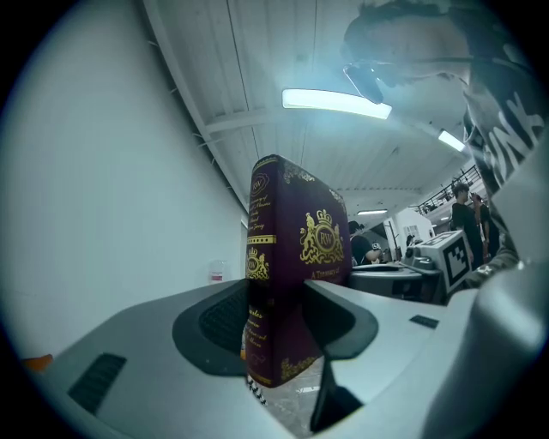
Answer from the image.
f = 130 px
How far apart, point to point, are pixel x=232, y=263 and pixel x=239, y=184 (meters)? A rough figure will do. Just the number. 1.6
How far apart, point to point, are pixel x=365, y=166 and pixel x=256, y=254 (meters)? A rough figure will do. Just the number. 3.1
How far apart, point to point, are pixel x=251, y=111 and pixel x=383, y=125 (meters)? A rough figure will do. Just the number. 1.9
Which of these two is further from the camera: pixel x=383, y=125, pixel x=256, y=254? pixel x=383, y=125
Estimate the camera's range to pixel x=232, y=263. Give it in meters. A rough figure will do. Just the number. 2.4
